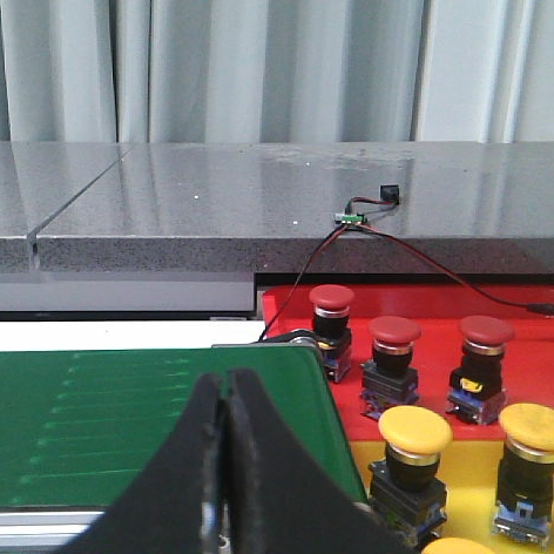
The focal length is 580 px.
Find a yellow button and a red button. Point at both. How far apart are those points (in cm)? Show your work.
Yellow button: at (413, 430), depth ≈ 31.1 cm
Red button: at (484, 330), depth ≈ 41.6 cm
Difference in the image plane ≈ 9.4 cm
Depth difference = 41.6 - 31.1 = 10.5 cm
Distance = √(difference in the image plane² + depth difference²) = √(9.4² + 10.5²) = 14.1 cm
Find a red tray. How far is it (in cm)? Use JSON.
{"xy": [541, 359], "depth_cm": 52.7}
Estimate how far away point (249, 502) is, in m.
0.07
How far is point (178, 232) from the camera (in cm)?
58.5
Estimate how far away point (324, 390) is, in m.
0.37
